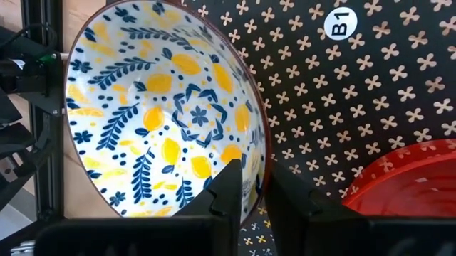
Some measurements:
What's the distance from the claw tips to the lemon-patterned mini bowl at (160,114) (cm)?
7.9
